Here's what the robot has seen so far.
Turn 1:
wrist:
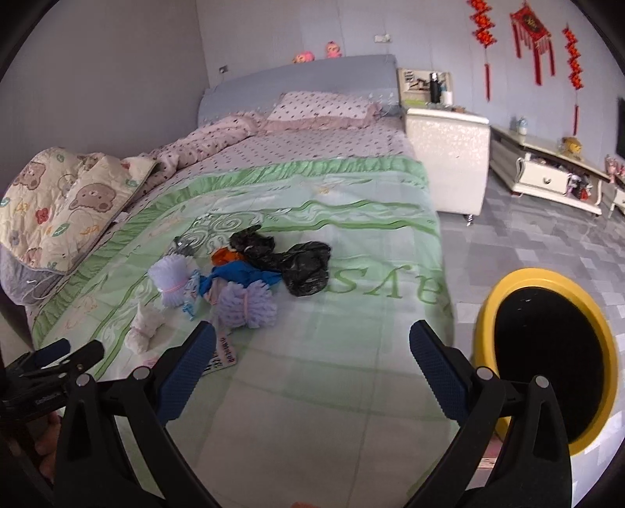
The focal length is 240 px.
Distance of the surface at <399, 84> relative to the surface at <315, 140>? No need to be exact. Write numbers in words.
one thousand seventy-two millimetres
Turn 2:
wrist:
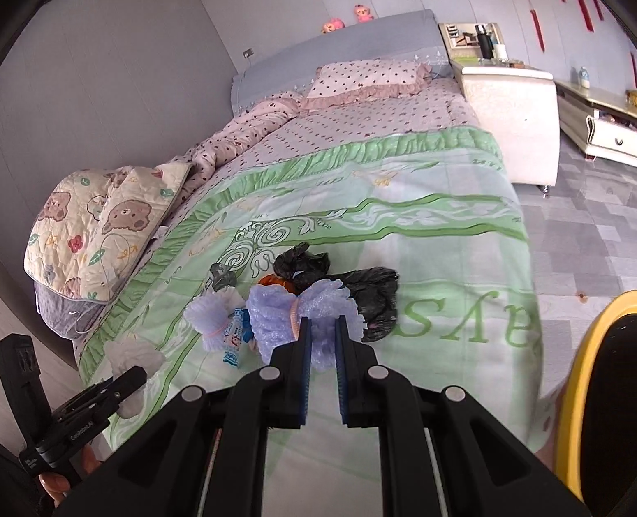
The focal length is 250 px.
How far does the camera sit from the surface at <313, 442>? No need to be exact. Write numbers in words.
one hundred ninety-three millimetres
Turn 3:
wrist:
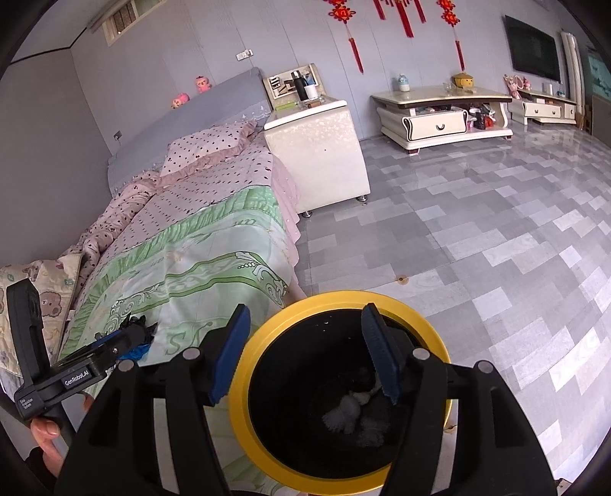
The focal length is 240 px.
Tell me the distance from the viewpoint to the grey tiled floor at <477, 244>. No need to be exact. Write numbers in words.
eight hundred fifty-eight millimetres
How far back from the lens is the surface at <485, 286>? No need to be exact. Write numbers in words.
seven hundred eight millimetres
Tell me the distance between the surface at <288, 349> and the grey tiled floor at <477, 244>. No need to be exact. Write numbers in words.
nine hundred seventy-two millimetres
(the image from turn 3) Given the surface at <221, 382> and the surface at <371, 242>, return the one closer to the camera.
the surface at <221, 382>
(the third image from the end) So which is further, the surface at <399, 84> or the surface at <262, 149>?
the surface at <399, 84>
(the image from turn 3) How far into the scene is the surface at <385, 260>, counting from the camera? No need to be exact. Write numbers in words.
nine hundred ninety-one millimetres
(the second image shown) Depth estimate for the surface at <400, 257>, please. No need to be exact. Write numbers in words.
three hundred twenty millimetres
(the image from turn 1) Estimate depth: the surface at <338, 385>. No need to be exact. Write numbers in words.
two hundred eight millimetres
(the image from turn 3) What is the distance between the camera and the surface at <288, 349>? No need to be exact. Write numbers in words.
three hundred forty-one millimetres
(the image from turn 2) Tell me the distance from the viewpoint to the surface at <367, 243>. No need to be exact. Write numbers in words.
three hundred seventy-two millimetres
